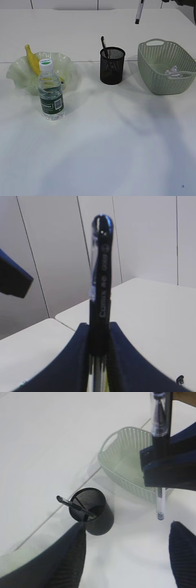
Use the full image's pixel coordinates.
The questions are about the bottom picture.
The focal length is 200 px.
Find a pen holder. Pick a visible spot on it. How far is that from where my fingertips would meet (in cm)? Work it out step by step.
Where the fingertips would meet: at (127, 536), depth ≈ 12.0 cm
Pen holder: at (93, 510), depth ≈ 52.9 cm
Ahead = object depth - fingertip depth = 52.9 - 12.0 = 40.9 cm
Right of the fingertips ≈ -8.3 cm
Down from the fingertips ≈ 4.0 cm
Total distance = √(ahead² + right² + down²) = √(40.9² + (-8.3)² + 4.0²) = 41.9 cm
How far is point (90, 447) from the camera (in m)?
0.66
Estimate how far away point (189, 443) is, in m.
0.18
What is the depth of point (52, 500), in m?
0.58
